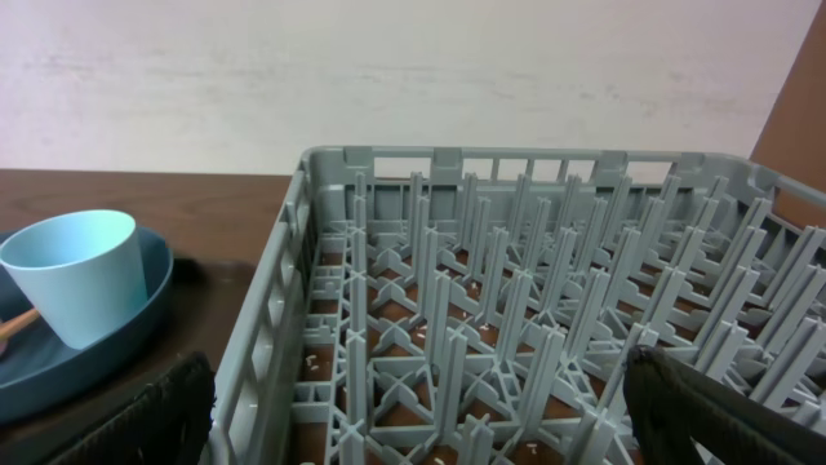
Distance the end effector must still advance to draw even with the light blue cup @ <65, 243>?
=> 198 mm
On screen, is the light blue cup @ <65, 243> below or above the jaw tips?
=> above
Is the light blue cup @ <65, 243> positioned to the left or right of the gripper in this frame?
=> left
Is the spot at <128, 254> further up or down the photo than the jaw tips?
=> up
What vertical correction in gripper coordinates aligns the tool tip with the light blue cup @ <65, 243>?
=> 63 mm down
